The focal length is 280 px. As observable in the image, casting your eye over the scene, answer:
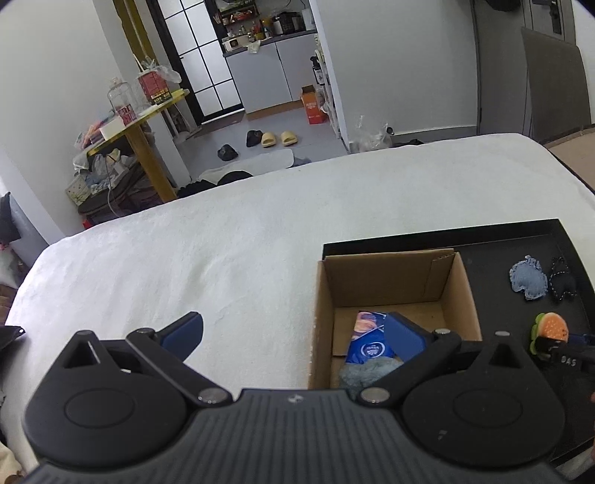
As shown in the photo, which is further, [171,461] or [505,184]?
[505,184]

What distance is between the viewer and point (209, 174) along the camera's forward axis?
1805 mm

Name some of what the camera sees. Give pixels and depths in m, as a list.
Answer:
- light blue fluffy cloth (364, 372): 0.225 m
- blue packet (367, 342): 0.284 m
- open cardboard box (386, 279): 0.306 m
- yellow side table (148, 161): 1.039 m

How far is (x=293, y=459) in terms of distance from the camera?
0.041 meters

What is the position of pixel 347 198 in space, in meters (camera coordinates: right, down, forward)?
(0.108, -0.099, 0.547)

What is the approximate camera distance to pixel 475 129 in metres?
1.432

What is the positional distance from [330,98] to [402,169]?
50.81 inches

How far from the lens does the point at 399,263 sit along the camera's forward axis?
0.285m

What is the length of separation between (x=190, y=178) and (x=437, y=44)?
1.878 m

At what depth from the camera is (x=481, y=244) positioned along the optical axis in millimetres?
360

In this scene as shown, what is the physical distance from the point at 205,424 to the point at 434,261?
0.283 m

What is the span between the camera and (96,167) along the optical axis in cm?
120.2

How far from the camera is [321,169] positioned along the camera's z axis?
0.651 meters

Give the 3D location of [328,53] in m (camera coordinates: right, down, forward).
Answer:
(0.186, -1.042, 1.213)

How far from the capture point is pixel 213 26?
2177 millimetres

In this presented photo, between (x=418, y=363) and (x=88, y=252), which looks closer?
(x=418, y=363)

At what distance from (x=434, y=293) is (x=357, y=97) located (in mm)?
1403

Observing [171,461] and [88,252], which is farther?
[88,252]
